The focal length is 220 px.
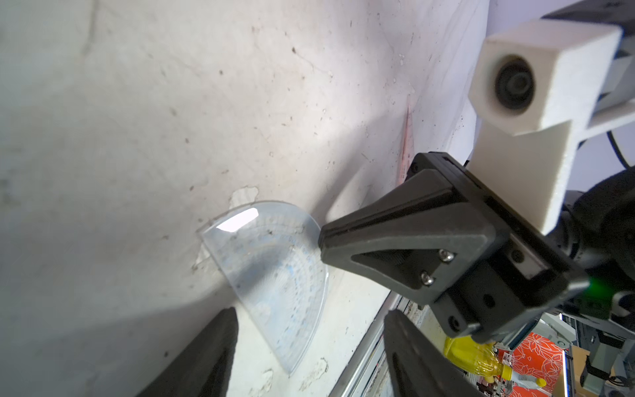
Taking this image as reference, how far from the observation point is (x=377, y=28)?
0.468 feet

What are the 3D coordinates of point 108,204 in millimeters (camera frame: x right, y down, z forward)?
(-56, 2, 61)

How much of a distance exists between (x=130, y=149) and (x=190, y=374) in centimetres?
6.1

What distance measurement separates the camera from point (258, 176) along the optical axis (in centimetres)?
9.5

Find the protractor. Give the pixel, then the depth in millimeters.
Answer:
(271, 275), 109 millimeters

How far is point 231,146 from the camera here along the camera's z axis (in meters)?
0.08

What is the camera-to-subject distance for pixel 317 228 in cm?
12.9

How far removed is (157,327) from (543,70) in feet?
0.51

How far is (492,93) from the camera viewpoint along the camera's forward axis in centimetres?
9.6

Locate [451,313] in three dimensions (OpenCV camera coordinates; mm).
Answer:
(85, 68, 136)

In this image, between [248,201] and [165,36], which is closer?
[165,36]

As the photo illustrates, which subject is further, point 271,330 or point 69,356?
point 271,330

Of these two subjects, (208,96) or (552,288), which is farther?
(552,288)

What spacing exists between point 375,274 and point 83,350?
4.97 inches

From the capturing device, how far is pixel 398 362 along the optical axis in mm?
87

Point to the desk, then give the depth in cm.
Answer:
[137,120], 6.3 cm

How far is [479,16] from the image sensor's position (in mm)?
342

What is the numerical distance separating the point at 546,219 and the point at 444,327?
8.0cm

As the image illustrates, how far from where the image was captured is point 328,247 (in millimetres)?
122
